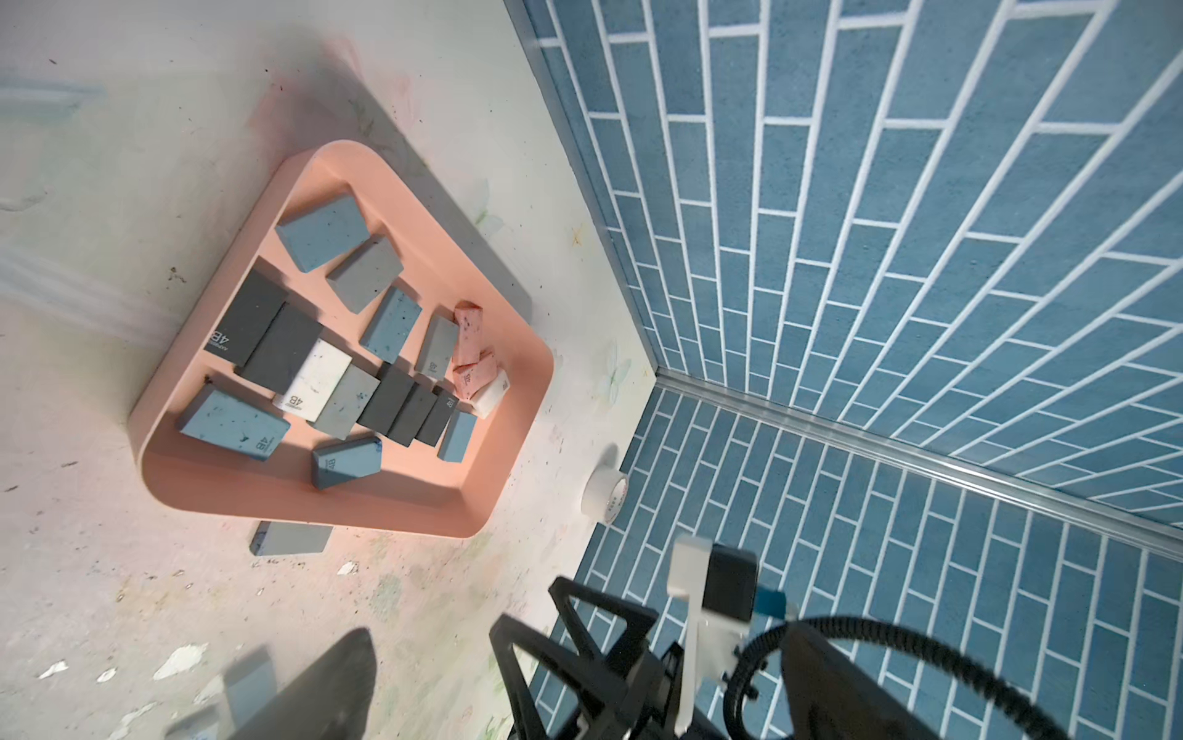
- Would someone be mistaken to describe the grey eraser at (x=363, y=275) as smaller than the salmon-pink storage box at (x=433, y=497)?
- no
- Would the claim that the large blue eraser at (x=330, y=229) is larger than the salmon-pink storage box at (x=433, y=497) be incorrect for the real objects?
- yes
